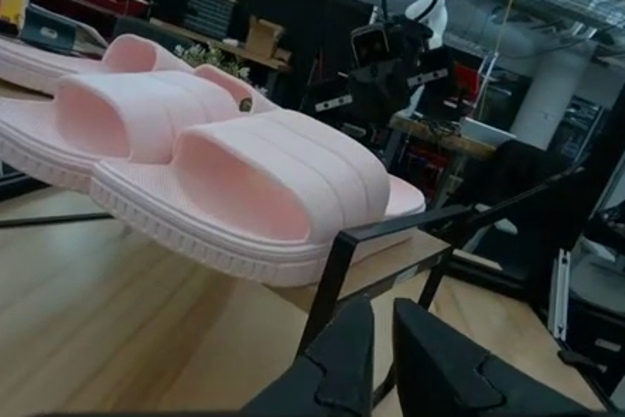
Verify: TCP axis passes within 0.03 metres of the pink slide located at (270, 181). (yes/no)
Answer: no
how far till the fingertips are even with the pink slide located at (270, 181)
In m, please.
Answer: 0.098 metres
